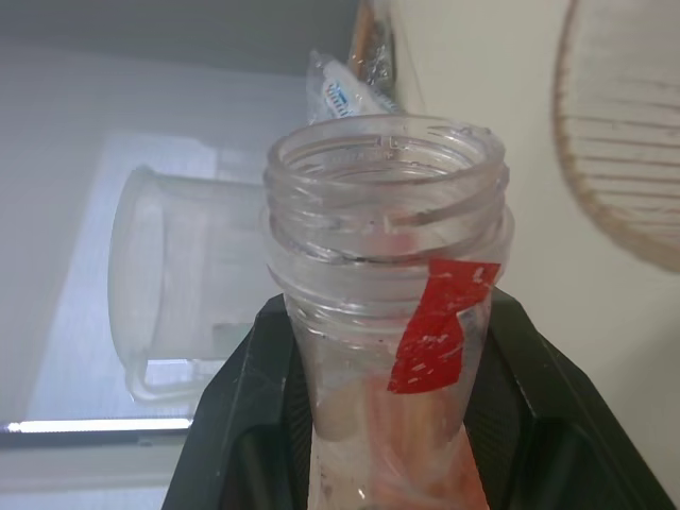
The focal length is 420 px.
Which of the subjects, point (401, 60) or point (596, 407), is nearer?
point (596, 407)

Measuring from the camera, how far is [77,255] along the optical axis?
0.74 metres

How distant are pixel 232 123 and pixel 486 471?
2.926 ft

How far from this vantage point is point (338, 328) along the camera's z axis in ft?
0.20

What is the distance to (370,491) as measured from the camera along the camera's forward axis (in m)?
0.07

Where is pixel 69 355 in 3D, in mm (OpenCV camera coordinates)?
(-455, 170, 706)

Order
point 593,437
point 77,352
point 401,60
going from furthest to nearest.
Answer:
point 77,352
point 401,60
point 593,437

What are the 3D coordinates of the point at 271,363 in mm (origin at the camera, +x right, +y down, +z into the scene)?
(-10, 16, 63)

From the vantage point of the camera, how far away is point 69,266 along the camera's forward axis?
732mm

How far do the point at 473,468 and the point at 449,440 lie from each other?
0.01 m

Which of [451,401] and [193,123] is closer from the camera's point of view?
[451,401]

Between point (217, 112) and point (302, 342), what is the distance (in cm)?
88.0

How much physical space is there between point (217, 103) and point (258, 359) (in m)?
0.89

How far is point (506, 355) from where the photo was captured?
0.204 ft

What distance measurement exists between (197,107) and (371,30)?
46.6cm

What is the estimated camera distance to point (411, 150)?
7.5 centimetres

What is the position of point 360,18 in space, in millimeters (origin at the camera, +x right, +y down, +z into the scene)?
(27, -297, 526)

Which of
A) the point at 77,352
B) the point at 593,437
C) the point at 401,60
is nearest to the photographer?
the point at 593,437

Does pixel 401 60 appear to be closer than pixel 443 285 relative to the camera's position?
No

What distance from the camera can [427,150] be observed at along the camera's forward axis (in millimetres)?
74

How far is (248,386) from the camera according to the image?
0.198ft

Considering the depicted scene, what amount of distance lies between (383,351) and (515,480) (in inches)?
1.10

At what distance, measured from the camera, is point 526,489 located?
0.06 metres
